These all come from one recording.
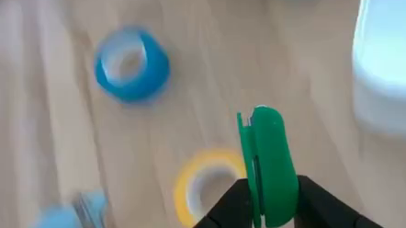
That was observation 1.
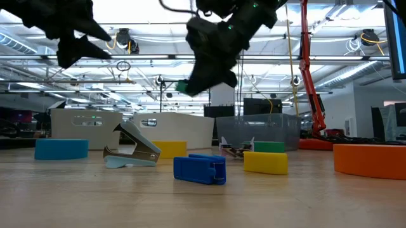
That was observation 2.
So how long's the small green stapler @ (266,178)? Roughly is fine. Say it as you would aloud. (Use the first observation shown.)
thirty-eight millimetres
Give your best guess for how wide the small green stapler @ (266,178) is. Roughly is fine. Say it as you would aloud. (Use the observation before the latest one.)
fourteen millimetres
